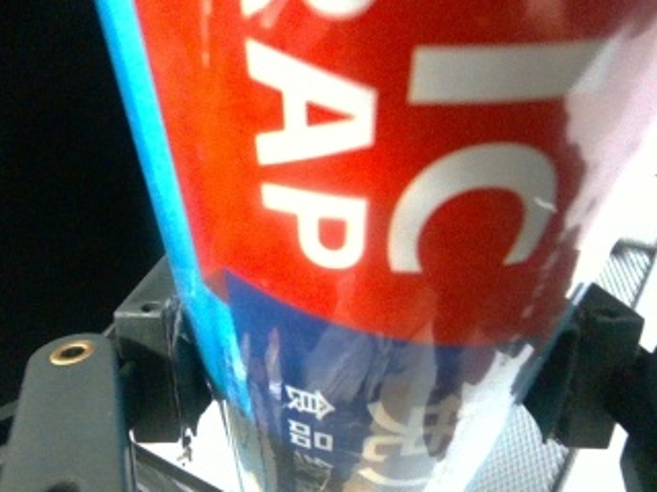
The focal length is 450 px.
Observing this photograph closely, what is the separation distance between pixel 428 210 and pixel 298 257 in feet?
0.044

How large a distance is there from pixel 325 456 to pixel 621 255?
34.1 cm

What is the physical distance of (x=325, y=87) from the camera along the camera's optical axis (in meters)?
0.035

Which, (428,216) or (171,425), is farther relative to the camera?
(171,425)

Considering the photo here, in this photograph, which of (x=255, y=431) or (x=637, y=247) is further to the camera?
(x=637, y=247)

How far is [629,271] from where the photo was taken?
0.322m

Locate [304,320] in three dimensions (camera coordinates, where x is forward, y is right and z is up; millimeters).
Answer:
(50, -3, -8)

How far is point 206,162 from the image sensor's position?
4.2 centimetres

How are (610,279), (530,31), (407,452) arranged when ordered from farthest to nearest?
(610,279), (407,452), (530,31)

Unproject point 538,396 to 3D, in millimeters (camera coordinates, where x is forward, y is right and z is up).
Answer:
(82, 38, -27)

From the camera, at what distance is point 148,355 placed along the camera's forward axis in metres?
0.072

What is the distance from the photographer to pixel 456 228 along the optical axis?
4.2 centimetres

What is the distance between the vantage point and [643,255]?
32.7 centimetres

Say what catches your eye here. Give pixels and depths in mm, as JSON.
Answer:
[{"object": "tube", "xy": [409, 236], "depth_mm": 42}]

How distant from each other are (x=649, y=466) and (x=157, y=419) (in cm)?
7.6

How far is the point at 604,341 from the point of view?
0.236ft

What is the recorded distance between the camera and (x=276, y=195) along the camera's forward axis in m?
0.041
